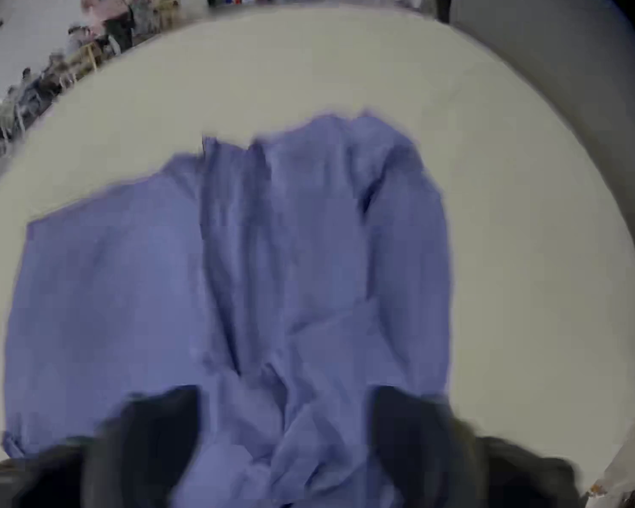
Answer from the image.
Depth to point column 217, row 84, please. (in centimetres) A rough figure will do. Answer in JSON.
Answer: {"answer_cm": 31}
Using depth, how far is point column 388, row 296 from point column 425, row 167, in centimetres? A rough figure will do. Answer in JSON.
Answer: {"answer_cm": 14}
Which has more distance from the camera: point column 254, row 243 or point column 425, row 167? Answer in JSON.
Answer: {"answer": "point column 425, row 167"}
